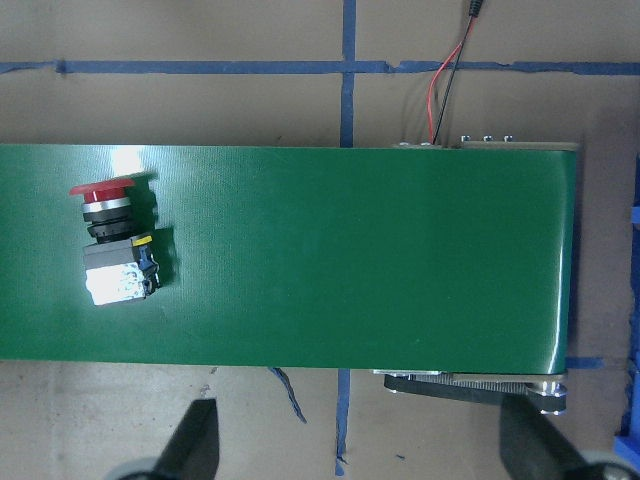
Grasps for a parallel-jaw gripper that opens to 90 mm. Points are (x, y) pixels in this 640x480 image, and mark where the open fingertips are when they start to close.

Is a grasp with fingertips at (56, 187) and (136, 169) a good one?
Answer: No

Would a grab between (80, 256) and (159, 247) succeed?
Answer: Yes

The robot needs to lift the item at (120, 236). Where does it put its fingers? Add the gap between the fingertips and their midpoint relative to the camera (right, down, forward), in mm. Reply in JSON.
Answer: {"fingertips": [[79, 250], [158, 241]], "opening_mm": 55, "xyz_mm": [-137, 4, 313]}

